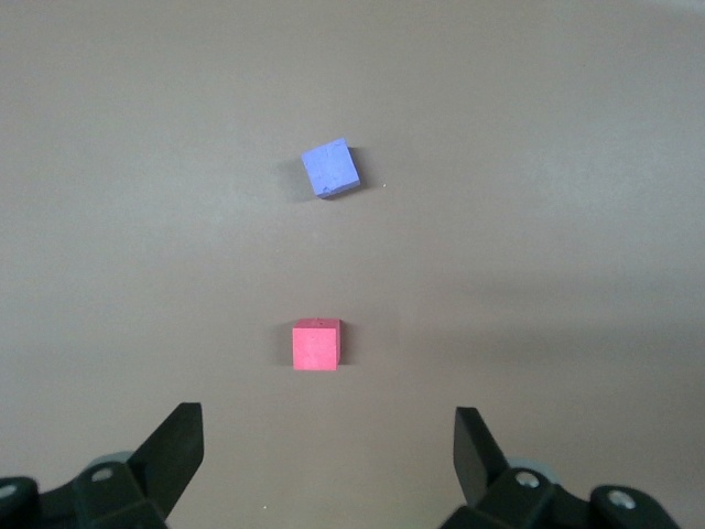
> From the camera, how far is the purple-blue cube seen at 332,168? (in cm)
55.8 cm
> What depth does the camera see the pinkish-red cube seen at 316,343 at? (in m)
0.582 m
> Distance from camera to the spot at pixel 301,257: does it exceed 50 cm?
yes
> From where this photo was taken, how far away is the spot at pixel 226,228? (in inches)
24.8 in
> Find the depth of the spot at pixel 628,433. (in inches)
25.0 in
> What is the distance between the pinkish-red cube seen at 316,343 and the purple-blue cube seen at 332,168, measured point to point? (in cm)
23.5 cm
